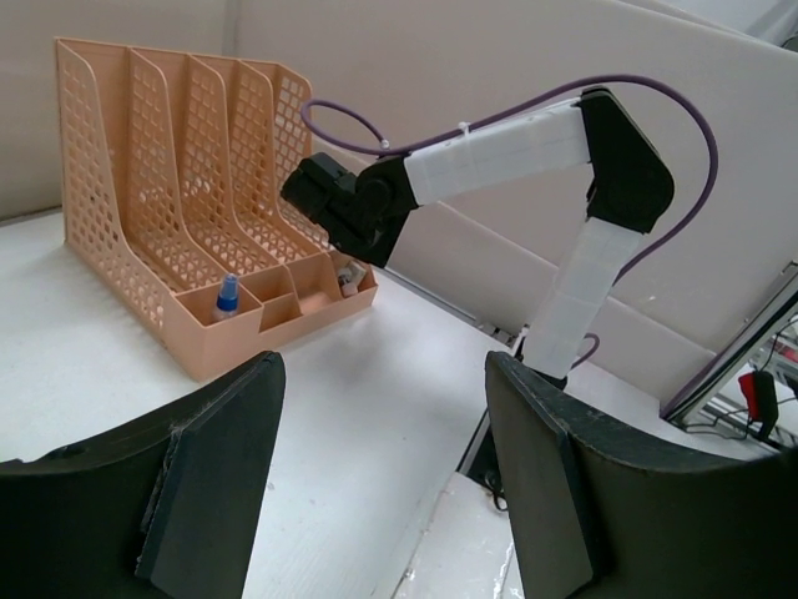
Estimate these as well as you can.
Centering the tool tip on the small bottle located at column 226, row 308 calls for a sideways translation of 0.193 meters to the left.
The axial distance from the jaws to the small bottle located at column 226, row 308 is 0.264 meters.
